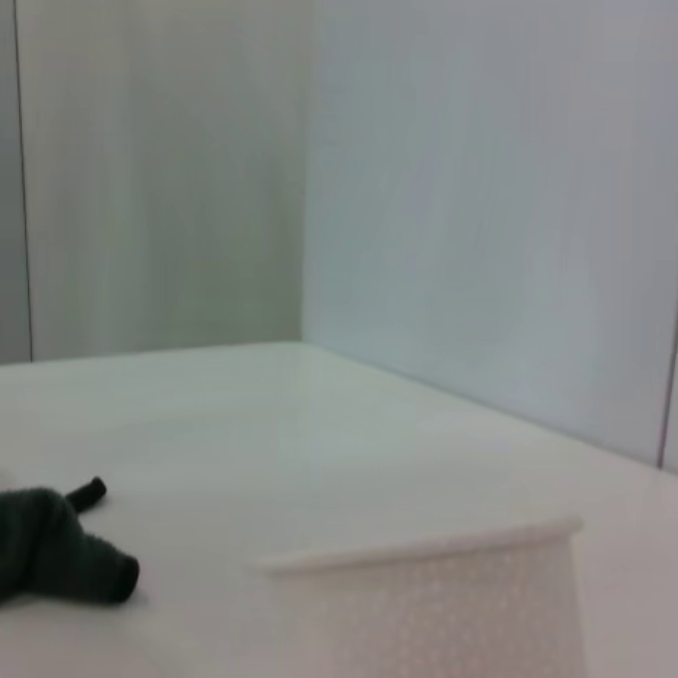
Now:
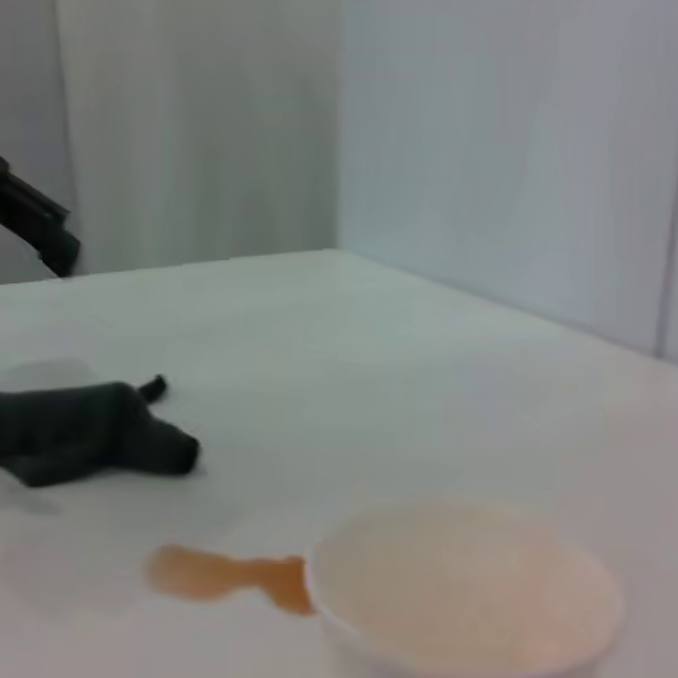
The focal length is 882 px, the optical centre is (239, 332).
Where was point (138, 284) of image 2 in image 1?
[80, 376]
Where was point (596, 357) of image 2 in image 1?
[591, 465]
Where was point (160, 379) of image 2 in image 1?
[98, 482]
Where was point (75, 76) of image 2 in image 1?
[30, 168]
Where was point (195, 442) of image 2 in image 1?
[133, 562]
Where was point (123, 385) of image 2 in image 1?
[47, 490]
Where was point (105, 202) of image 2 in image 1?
[56, 296]
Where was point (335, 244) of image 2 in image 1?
[301, 338]
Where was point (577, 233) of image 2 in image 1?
[563, 328]
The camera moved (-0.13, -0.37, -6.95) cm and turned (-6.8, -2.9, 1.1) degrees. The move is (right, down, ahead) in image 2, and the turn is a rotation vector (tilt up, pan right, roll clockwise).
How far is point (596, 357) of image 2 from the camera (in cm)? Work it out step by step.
In image 1: (591, 465)
Lens distortion: small
With the camera's turn undone = (591, 465) rotated by (6.8, 2.9, -1.1) degrees = (641, 354)
Parallax in x = 641 - 596 = 45 px
Pixels from centre = 641 - 239 = 402 px
Depth = (focal length * move right - pixels from centre * move ahead) / parallax = (882 * (-0.13) - 402 * (-6.95)) / 45 = (-114.66 - (-2793.9)) / 45 = 2679.24 / 45 = 59.5 cm
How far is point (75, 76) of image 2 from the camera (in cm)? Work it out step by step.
In image 1: (30, 168)
Lens distortion: small
With the camera's turn undone = (30, 168) rotated by (6.8, 2.9, -1.1) degrees = (67, 63)
Parallax in y = 63 - 76 = -13 px
Pixels from centre = 63 - 332 = -269 px
Depth = (focal length * move down - pixels from centre * move ahead) / parallax = (882 * (-0.37) - (-269) * (-6.95)) / (-13) = (-326.34 - 1869.55) / (-13) = -2195.89 / (-13) = 168.9 cm
